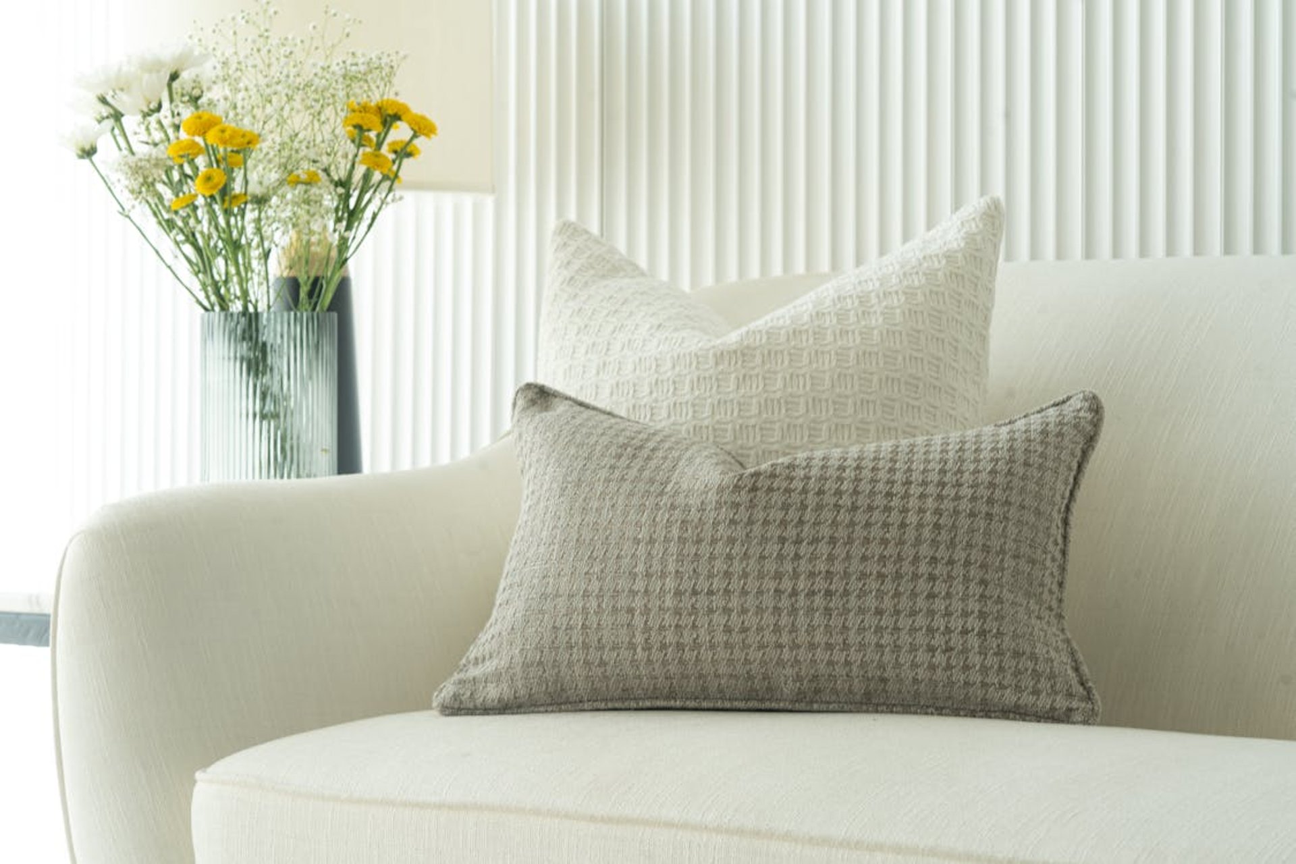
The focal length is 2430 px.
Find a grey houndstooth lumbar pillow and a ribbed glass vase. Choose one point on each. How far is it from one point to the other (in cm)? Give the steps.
Grey houndstooth lumbar pillow: pixel (783, 572), depth ≈ 190.4 cm
Ribbed glass vase: pixel (268, 395), depth ≈ 257.2 cm
Difference in the image plane ≈ 52.9 cm
Depth difference = 257.2 - 190.4 = 66.8 cm
Straight-line distance = √(difference in the image plane² + depth difference²) = √(52.9² + 66.8²) = 85.2 cm
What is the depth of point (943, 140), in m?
2.774
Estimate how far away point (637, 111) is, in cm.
295.1
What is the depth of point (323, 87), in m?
2.644
